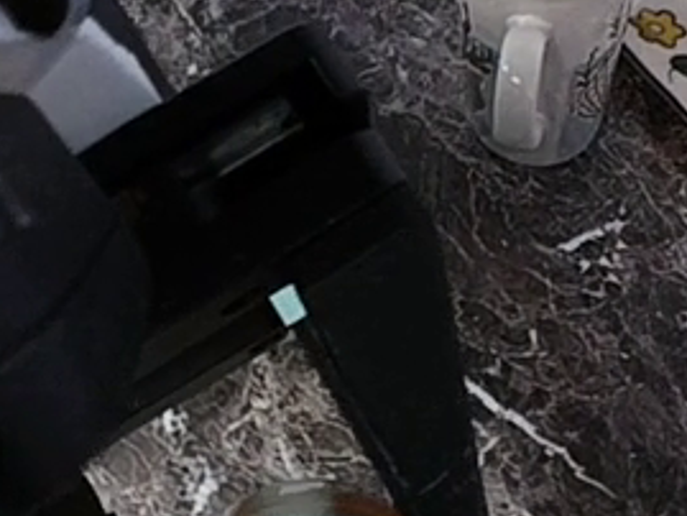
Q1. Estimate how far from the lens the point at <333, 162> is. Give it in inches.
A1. 4 in

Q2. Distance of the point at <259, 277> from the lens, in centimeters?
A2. 10 cm

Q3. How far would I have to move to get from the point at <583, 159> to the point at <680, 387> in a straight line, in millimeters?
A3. 139 mm

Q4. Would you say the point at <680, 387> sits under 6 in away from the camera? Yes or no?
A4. No

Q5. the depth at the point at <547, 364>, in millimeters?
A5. 413 mm

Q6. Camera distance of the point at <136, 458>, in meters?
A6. 0.41 m

